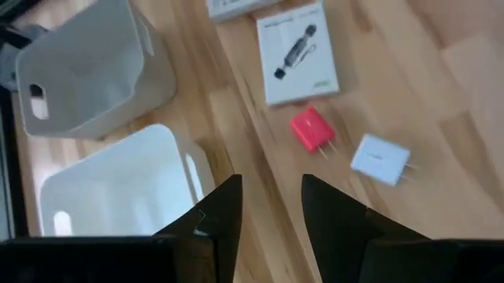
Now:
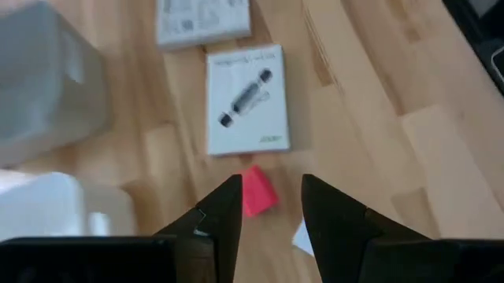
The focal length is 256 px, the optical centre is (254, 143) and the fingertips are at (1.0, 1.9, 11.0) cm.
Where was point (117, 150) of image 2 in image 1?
[187, 113]
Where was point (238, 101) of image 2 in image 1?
[288, 55]
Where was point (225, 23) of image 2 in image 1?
out of view
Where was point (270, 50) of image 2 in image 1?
[312, 6]
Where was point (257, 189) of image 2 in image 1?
[315, 126]
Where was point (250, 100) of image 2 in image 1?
[299, 53]
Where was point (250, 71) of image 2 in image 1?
[297, 27]
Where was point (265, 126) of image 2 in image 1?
[315, 73]
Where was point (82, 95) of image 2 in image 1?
[158, 67]
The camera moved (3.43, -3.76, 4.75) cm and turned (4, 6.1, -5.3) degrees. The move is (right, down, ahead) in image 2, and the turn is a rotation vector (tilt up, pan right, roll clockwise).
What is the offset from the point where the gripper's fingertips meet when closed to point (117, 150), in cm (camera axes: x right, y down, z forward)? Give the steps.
Match in image 1: (187, 113)
Lens distortion: small
Without the rotation = (187, 113) rotated by (-4, -6.1, 5.3) degrees = (160, 123)
Shift in x = 160 - 117 = 43 px
Pixels from centre = 160 - 254 = -94 px
Depth = (focal length · move right - pixels from centre · move ahead) / shift = (256 · 3.43 - (-94) · 4.75) / 43 = (878.08 - (-446.5)) / 43 = 1324.58 / 43 = 30.8 cm
Right of the camera = (x - centre x) · depth / focal length = (117 - 254) · 30.8 / 256 = -16.5 cm
Down from the camera = (y - centre y) · depth / focal length = (150 - 143) · 30.8 / 256 = 0.8 cm
Offset = (right, down, depth) - fingertips = (-16.5, 0.8, 30.8) - (1.0, 1.9, 11.0) = (-17.5, -1.1, 19.8) cm
Between the fingers? no
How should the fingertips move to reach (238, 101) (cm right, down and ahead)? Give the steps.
Match in image 1: (288, 55)
Lens distortion: small
Without the rotation = (288, 55) rotated by (-4, -6.1, 5.3) degrees = (267, 77)
Shift in x = 267 - 238 = 29 px
Pixels from centre = 267 - 254 = 13 px
Depth = (focal length · move right - pixels from centre · move ahead) / shift = (256 · 3.43 - 13 · 4.75) / 29 = (878.08 - 61.75) / 29 = 816.33 / 29 = 28.1 cm
Right of the camera = (x - centre x) · depth / focal length = (238 - 254) · 28.1 / 256 = -1.8 cm
Down from the camera = (y - centre y) · depth / focal length = (101 - 143) · 28.1 / 256 = -4.6 cm
Offset = (right, down, depth) - fingertips = (-1.8, -4.6, 28.1) - (1.0, 1.9, 11.0) = (-2.8, -6.5, 17.1) cm
Between the fingers? no
